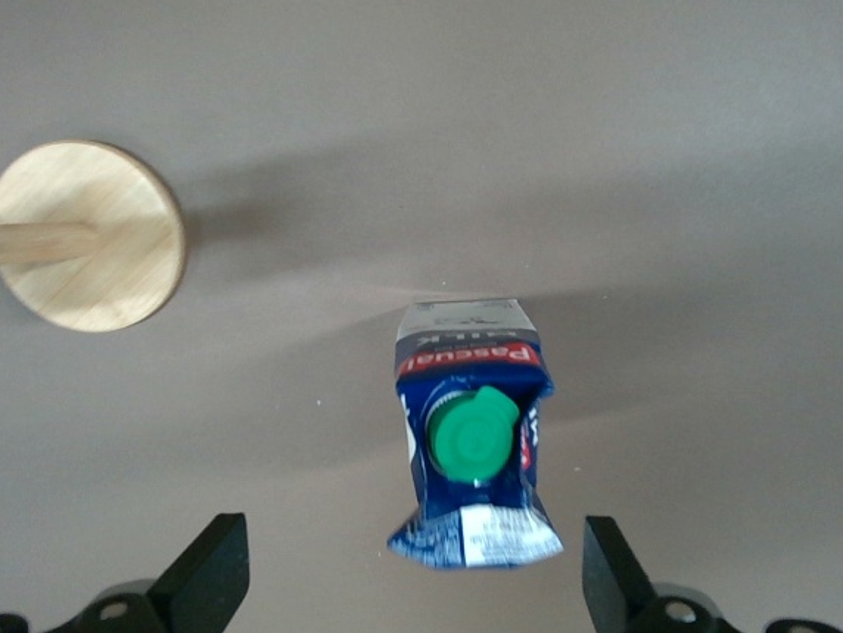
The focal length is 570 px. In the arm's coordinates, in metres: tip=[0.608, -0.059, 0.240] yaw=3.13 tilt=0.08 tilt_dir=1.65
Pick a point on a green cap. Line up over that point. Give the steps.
Green cap: at (470, 430)
Spot straight below the gripper: (422, 480)
Error right in the picture ≈ 0.018 m
Error up in the picture ≈ 0.020 m
Picture right, in the arm's axes = (cos(yaw), sin(yaw)) = (cos(3.13), sin(3.13)) = (-1.000, 0.012)
Picture up, in the arm's axes = (-sin(yaw), cos(yaw)) = (-0.012, -1.000)
Move = error right × picture right + error up × picture up = 0.018 × (-1.000, 0.012) + 0.020 × (-0.012, -1.000) = (-0.018, -0.020) m
Target = tip + move = (0.608, -0.059) + (-0.018, -0.020) = (0.590, -0.079) m
Distance to move = √((-0.018)² + (-0.020)²) = 0.027 m
Already lined up (within 0.02 m)? 0.027 ≥ 0.02, so no
